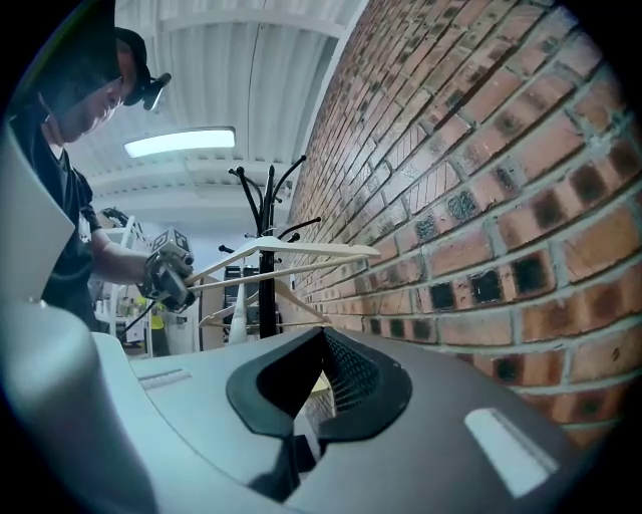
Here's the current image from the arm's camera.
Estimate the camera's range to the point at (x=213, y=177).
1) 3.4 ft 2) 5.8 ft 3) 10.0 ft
2) 5.8 ft

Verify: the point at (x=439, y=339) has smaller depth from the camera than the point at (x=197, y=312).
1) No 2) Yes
2) Yes

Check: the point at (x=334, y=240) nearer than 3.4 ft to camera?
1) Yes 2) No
1) Yes

